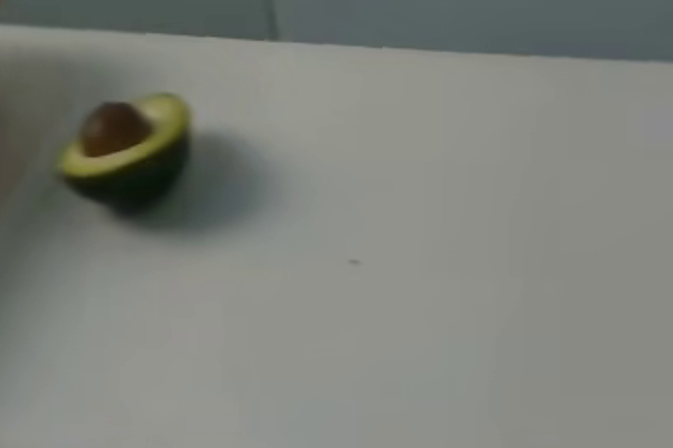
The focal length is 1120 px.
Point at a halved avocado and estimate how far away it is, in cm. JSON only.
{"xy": [132, 178], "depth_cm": 54.8}
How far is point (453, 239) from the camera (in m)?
0.55
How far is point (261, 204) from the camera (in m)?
0.56
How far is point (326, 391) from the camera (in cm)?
48.3
